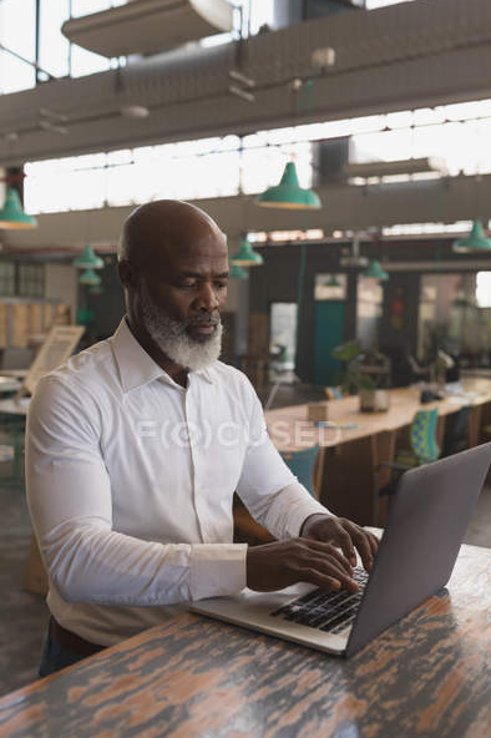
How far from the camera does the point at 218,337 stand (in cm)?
155

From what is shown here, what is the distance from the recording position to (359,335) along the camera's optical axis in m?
17.7

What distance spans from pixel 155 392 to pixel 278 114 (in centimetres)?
632

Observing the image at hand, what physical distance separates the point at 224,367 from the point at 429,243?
14246 millimetres

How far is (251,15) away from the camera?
8.35 meters

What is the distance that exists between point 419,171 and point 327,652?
8700 mm

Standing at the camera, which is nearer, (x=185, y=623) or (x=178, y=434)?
(x=185, y=623)

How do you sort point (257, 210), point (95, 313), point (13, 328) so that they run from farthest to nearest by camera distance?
point (95, 313) > point (13, 328) > point (257, 210)

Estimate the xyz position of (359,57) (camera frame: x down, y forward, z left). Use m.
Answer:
(-2.57, 5.83, -0.94)

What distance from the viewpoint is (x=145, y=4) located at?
204 inches

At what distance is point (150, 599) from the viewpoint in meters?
1.27

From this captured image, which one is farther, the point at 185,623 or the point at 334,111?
the point at 334,111

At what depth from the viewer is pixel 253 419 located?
1.72 m

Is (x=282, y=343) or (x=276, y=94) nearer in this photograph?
(x=276, y=94)

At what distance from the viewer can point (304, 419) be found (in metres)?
5.63

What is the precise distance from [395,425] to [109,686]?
4809 mm

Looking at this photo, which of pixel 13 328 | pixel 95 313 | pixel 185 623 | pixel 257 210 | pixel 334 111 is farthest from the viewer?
pixel 95 313

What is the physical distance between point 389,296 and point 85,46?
12297 mm

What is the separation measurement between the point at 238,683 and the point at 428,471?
42 cm

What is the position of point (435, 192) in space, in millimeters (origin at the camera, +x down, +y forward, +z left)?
(-2864, 11503, -3086)

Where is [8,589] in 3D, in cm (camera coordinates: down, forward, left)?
(126, 406, 136)

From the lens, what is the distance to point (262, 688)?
1006 millimetres

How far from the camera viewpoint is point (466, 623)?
1269 millimetres
